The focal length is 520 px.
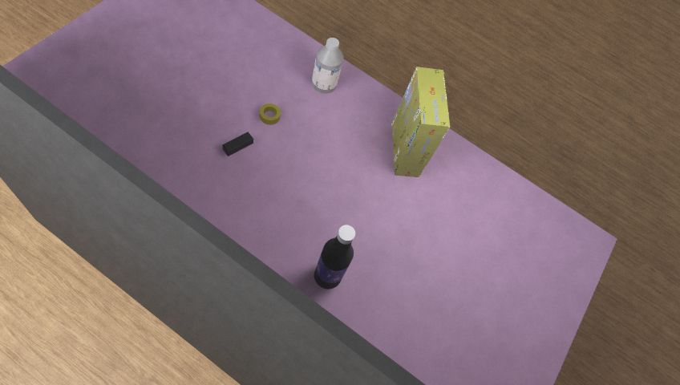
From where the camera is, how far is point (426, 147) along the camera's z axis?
3.759 feet

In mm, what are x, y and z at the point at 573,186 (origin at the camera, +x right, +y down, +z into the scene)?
(958, -25, 2123)

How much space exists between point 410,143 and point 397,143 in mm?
115

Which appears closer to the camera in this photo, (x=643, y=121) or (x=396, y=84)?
(x=396, y=84)

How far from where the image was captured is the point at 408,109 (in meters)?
1.177

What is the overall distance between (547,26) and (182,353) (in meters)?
2.222

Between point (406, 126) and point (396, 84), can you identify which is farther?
point (396, 84)

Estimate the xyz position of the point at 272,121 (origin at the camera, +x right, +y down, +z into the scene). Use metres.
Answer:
(-0.164, -0.172, 1.254)

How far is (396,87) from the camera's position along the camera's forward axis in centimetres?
221.2

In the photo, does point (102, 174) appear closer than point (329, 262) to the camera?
Yes

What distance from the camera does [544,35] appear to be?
2.526m

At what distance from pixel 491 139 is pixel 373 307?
51.01 inches

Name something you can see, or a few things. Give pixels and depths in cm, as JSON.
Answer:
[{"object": "bottle", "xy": [335, 258], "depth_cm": 96.1}, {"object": "block", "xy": [237, 143], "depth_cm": 119.8}]

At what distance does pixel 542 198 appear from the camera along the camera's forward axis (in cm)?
129.8

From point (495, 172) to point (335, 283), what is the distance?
1.729ft

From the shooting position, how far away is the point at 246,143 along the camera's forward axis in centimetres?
121.2

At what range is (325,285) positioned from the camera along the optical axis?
42.47 inches

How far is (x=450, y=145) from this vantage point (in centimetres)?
132.7
